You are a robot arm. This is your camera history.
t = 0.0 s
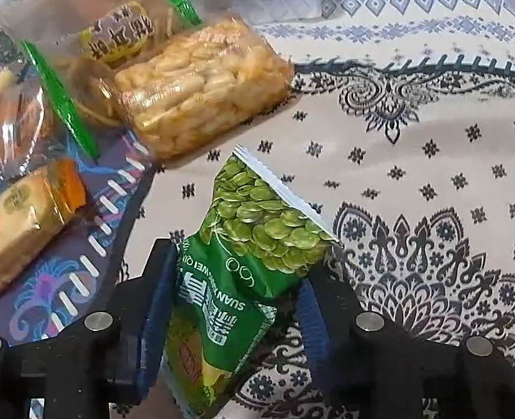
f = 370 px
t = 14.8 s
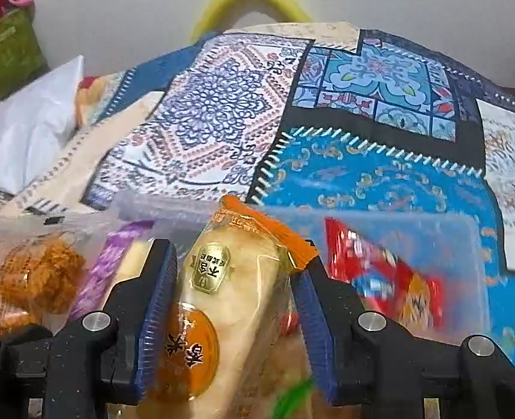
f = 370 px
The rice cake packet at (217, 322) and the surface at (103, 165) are 313 millimeters apart.
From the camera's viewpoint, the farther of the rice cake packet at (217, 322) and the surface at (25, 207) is the surface at (25, 207).
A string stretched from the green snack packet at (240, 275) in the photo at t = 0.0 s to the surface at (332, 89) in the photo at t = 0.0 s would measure 108 millimeters.
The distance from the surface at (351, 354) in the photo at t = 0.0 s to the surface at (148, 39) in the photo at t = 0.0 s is 169 millimeters.
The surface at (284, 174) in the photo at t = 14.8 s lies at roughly 336 millimeters from the camera.
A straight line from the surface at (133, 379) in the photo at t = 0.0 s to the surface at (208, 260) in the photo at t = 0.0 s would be 45 millimeters long.
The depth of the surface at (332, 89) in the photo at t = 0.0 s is 168 millimeters.
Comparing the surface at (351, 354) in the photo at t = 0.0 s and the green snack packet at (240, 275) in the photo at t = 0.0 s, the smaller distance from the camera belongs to the surface at (351, 354) in the photo at t = 0.0 s.
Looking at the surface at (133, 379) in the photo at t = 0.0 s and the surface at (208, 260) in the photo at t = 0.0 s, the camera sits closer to the surface at (133, 379) in the photo at t = 0.0 s.
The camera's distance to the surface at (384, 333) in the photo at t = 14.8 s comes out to 77 millimeters.
